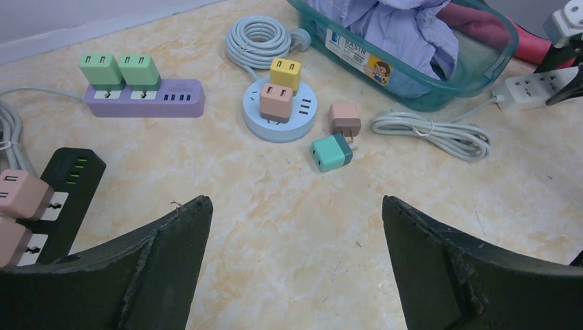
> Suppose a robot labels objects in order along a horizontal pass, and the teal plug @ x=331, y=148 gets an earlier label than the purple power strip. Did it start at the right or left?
Right.
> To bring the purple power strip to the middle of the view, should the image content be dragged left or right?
Right.
